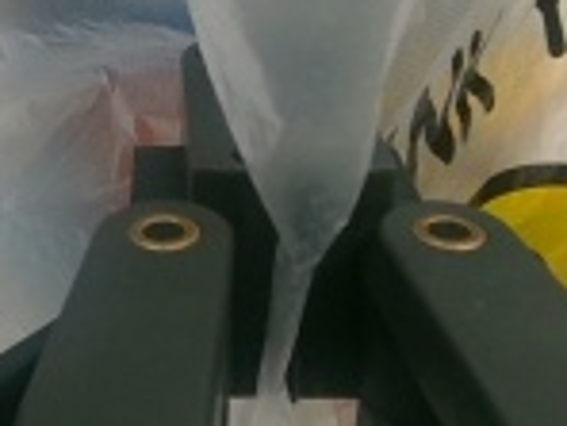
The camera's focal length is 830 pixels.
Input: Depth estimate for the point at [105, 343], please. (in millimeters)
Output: Estimated at 65 millimeters.
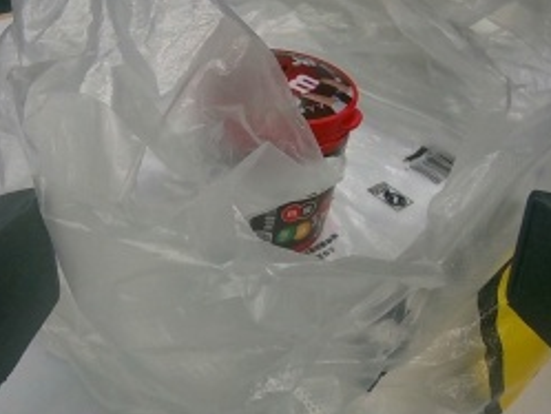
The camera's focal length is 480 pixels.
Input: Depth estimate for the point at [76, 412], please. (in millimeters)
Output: Estimated at 159 millimeters.
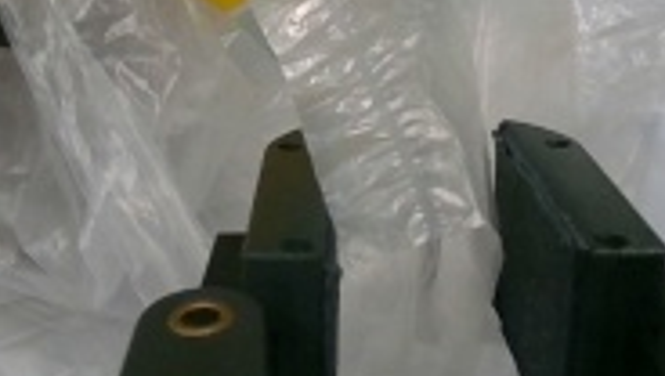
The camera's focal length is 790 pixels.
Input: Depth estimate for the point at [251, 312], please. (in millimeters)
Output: Estimated at 70 millimeters.
